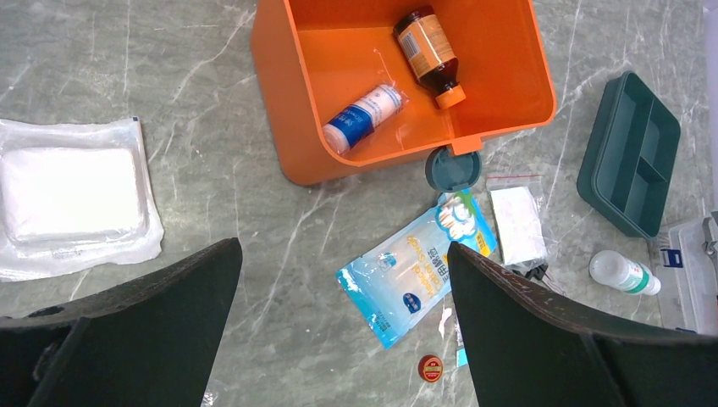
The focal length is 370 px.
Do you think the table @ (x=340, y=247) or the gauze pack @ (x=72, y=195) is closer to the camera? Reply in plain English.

The gauze pack.

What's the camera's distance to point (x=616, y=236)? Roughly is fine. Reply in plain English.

Estimated at 53 centimeters.

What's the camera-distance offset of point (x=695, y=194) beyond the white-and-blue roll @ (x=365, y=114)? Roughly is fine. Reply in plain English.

Close to 30 centimeters.

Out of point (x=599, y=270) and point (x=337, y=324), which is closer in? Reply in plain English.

point (x=337, y=324)

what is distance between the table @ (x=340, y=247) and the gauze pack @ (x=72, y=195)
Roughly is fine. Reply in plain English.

Looks like 21 centimeters.

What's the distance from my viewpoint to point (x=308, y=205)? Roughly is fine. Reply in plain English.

About 34 centimeters.

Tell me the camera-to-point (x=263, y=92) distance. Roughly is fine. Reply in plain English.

That's 32 centimeters.

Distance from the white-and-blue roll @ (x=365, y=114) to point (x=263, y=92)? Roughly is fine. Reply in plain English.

That's roughly 9 centimeters.

